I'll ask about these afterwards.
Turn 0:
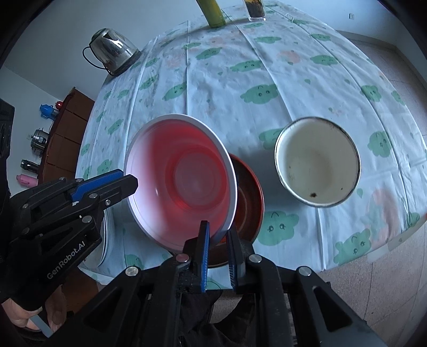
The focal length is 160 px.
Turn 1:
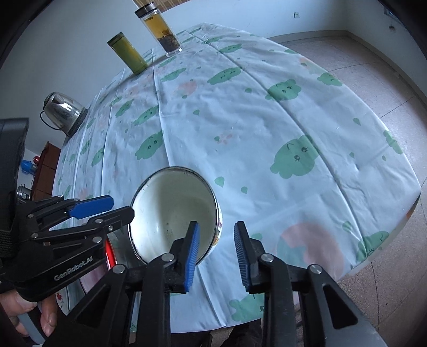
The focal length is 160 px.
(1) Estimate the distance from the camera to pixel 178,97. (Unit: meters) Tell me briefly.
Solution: Around 0.281 metres.
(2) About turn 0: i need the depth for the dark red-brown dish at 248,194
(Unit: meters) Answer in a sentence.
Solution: It's about 0.152 metres away.
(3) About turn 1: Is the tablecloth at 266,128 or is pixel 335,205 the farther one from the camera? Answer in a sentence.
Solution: I'd go with the tablecloth at 266,128.
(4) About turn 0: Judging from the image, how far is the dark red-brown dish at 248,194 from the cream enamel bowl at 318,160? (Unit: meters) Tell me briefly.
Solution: 0.121 metres
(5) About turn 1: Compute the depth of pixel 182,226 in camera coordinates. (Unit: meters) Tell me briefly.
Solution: 0.191 metres or so.
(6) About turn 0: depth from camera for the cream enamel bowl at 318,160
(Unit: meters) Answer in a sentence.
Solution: It's roughly 0.189 metres from the lens.
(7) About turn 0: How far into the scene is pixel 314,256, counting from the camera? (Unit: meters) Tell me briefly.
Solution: About 0.165 metres.
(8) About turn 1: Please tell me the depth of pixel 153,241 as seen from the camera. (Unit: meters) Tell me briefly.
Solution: Depth: 0.178 metres.
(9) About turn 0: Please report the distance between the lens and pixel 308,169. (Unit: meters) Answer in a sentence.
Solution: Pixel 308,169 sits about 0.193 metres away.
